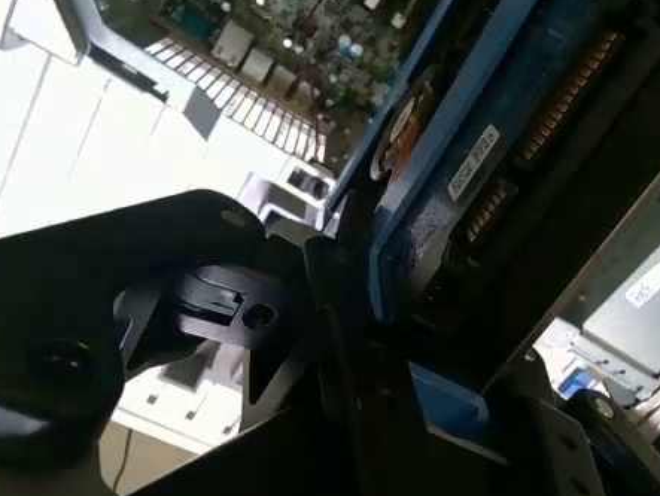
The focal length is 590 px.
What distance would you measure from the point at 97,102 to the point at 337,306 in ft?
1.30

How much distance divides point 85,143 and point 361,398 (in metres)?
0.43

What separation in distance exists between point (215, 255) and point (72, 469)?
0.04 metres

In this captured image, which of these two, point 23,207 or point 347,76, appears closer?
point 347,76

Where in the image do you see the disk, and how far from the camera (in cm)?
(470, 167), 11.5 cm

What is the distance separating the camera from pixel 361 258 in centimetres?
13.2

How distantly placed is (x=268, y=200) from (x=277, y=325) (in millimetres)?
330

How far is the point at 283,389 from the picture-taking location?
0.10m

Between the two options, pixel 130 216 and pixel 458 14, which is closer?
pixel 130 216

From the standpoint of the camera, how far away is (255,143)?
0.28 m

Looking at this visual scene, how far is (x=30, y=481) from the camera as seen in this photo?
0.07 metres

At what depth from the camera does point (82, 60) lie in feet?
0.91

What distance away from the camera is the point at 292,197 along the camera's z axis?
45.3cm

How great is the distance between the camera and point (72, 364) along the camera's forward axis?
0.242 ft

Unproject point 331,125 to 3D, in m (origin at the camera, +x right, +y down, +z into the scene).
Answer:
(0.002, -0.082, 0.401)

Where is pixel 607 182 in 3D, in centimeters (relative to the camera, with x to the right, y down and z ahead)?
(4.6, -1.1, 9.5)

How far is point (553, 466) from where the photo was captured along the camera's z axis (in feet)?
0.29

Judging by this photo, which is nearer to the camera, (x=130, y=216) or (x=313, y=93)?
(x=130, y=216)
